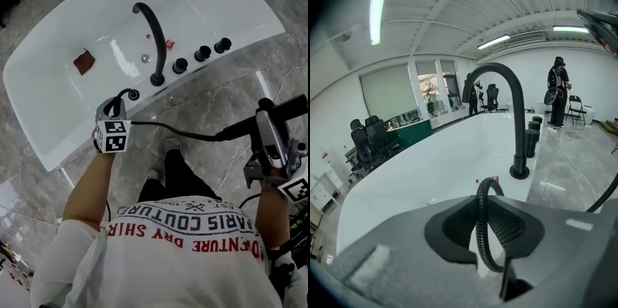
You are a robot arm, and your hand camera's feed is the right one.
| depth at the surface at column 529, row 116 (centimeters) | 68.4 |
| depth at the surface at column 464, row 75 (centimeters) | 316.3 |
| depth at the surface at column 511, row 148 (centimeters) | 88.0 |
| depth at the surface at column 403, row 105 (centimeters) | 251.4 |
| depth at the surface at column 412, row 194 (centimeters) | 63.6 |
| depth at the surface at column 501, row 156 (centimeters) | 94.5 |
